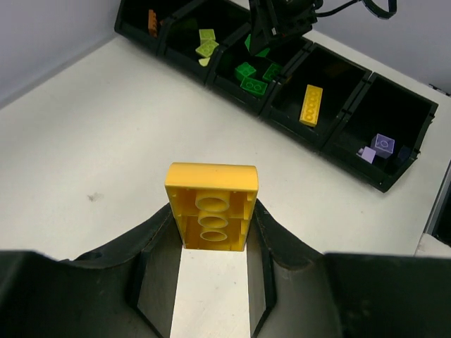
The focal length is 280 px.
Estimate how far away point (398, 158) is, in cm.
44.2
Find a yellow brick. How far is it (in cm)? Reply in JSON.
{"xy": [212, 196], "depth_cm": 9.9}
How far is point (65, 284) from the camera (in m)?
0.04
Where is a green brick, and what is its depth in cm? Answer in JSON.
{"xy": [207, 47], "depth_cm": 56.2}
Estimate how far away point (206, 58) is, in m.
0.55
